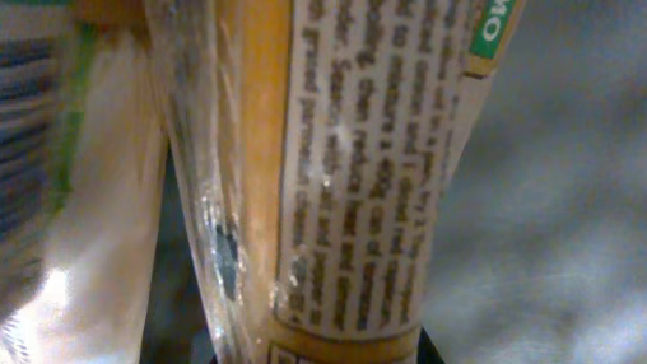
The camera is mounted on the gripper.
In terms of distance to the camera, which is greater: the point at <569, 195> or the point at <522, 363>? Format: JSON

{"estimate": "point at <522, 363>"}

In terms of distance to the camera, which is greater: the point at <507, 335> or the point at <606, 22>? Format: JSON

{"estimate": "point at <507, 335>"}

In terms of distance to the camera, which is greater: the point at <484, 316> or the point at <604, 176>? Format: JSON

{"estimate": "point at <484, 316>"}

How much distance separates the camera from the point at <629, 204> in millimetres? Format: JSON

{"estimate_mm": 128}

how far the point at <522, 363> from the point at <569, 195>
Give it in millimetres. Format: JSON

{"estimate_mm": 67}

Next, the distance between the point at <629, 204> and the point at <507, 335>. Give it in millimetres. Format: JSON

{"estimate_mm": 62}

